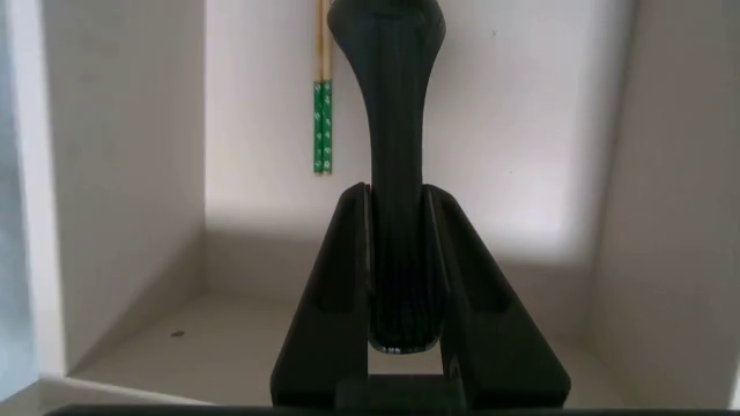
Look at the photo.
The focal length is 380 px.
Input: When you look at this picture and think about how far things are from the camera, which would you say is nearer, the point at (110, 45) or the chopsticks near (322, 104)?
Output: It looks like the point at (110, 45) is nearer.
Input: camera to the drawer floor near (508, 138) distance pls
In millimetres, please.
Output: Depth: 297 mm.
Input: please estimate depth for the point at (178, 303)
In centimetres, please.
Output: I'd say 30.4 cm.
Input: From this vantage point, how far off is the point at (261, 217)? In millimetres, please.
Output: Close to 337 mm.
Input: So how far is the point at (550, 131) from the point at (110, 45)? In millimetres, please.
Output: About 306 mm apart.
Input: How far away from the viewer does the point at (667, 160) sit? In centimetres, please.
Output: 20.7 cm from the camera.
